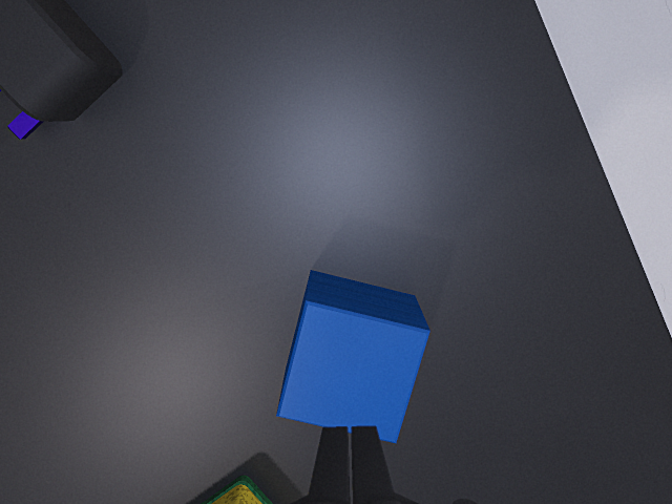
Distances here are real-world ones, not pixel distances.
Distance from point [462, 357] to point [296, 489]? Reply in plain English. About 3.7 inches, straight-line.
How far away does the charger at [32, 60] sit from the point where this was shot? Reply in plain English. It's roughly 7.7 inches from the lens.
How much is the distance from the charger at [32, 60] to the cube at [353, 356]? Reply in plain English. roughly 5.5 inches
Depth reading at the cube at [353, 356]? Reply in plain English. Depth: 8.3 inches.
How far off is point [296, 489] from whoever took this picture? Reply in plain English. Point [296, 489] sits about 10.7 inches away.
Looking at this photo, what's the depth of point [74, 11]? Reply in plain English. Roughly 8.9 inches.
What is the direct line distance between point [74, 11] and point [636, 33]? Reply in plain English. My estimate is 8.2 inches.
